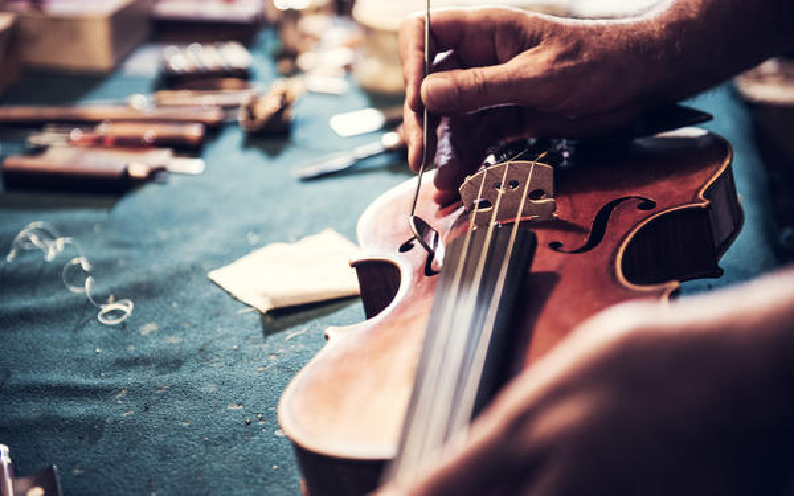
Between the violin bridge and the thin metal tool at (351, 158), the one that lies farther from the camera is the thin metal tool.
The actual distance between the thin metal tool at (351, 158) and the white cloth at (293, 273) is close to fourteen centimetres.
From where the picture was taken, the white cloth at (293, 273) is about forty-six centimetres away.
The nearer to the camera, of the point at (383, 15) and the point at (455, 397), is the point at (455, 397).
